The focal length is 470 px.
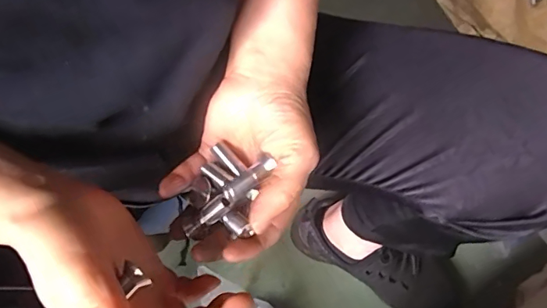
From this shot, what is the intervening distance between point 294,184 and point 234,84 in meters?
0.079

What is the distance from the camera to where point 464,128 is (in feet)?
1.049

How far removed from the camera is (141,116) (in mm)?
309

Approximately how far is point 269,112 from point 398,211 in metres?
0.204

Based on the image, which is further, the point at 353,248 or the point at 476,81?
the point at 353,248

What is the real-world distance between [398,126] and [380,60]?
0.175ft

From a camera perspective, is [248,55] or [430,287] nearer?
[248,55]

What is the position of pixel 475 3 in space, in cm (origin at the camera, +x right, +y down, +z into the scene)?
(37.2, -27.7, 85.7)

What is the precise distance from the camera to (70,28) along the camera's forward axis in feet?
0.707

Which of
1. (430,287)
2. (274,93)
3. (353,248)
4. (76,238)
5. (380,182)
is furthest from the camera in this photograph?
(430,287)

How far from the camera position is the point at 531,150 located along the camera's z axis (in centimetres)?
30.1

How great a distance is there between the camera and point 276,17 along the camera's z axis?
0.298m

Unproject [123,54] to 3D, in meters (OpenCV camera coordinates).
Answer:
(-0.084, -0.056, 0.262)

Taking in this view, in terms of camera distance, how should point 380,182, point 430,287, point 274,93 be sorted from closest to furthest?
point 274,93 < point 380,182 < point 430,287

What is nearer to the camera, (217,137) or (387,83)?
(217,137)

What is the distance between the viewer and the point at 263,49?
299mm

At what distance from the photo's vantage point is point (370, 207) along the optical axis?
48.7 centimetres

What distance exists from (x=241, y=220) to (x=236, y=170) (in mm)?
37

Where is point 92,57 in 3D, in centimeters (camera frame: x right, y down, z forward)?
(-9.9, -5.3, 25.4)

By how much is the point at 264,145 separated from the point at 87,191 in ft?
0.345

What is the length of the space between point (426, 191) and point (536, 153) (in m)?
0.078

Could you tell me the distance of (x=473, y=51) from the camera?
1.110 feet

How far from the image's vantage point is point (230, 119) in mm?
302
